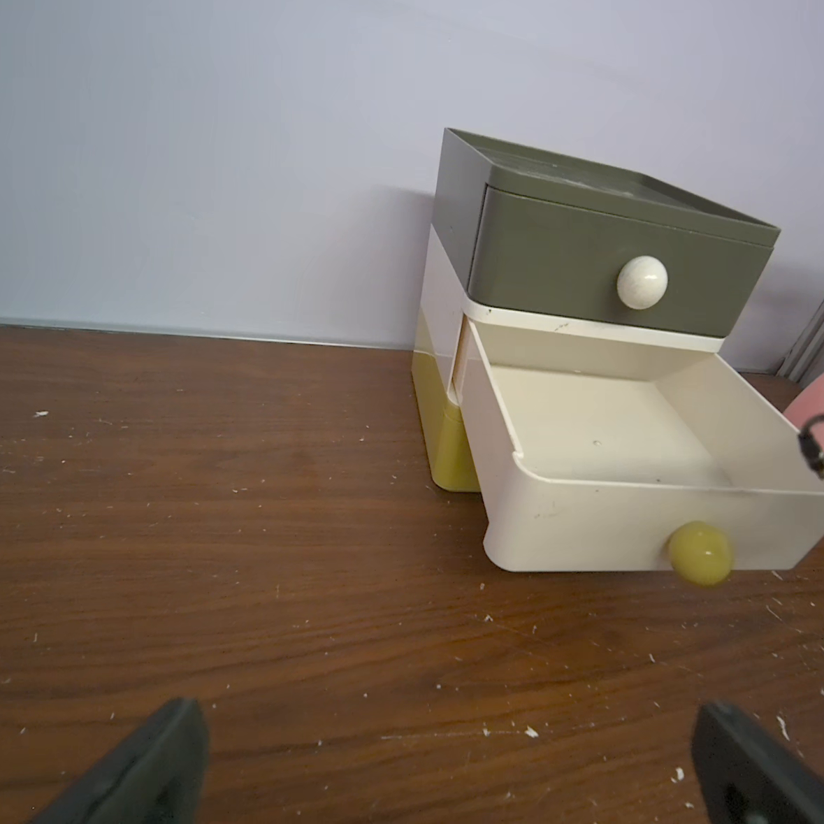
Would lining up on the cream drawer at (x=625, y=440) mean heading right? Answer in JSON. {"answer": true}
Suppose you drive the end effector forward by 160 millimetres. Would you still come up short of the cream drawer? Answer in JSON. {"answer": true}
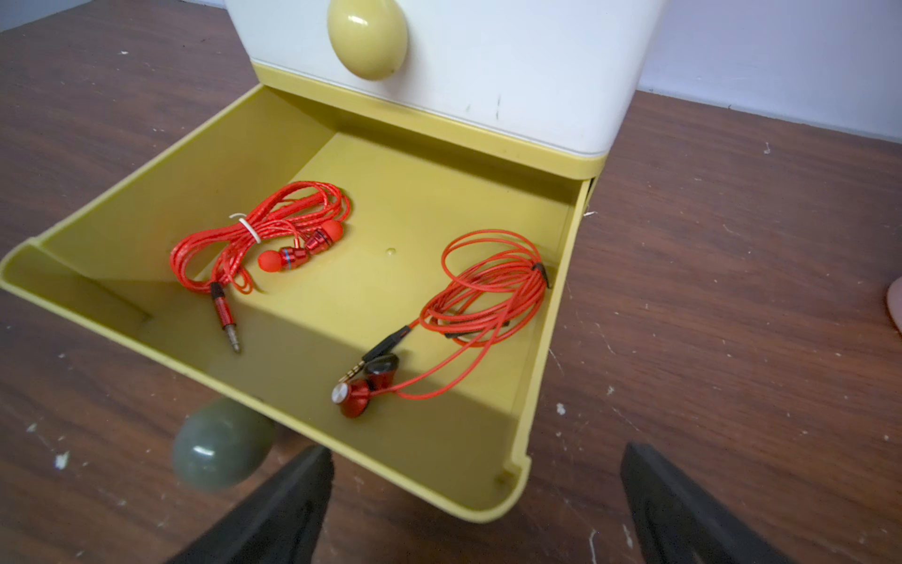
Would lining up on the yellow drawer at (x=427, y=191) mean heading right? Answer in JSON. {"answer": false}
Suppose you drive the end effector forward by 100 millimetres. Would you still come up short of the yellow knob? Answer in JSON. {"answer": false}
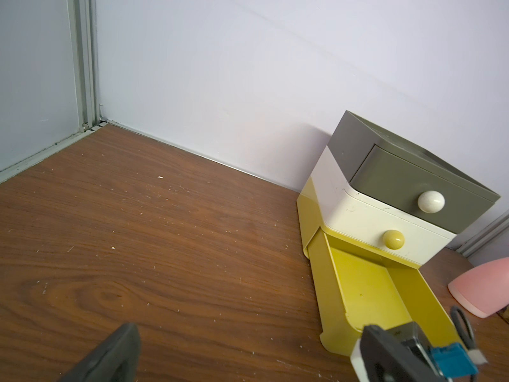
Would lining up on the white knob mean heading right? Answer in JSON. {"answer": true}
Suppose you drive the end effector forward by 300 millimetres. Would you still come up short of the white knob? Answer in JSON. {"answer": false}
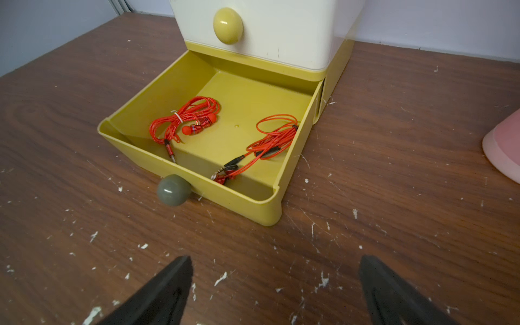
Would lining up on the yellow knob mean heading right? Answer in JSON. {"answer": false}
Suppose you drive the end effector forward by 200 millimetres. Would you still come up short of the yellow knob? Answer in JSON. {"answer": false}
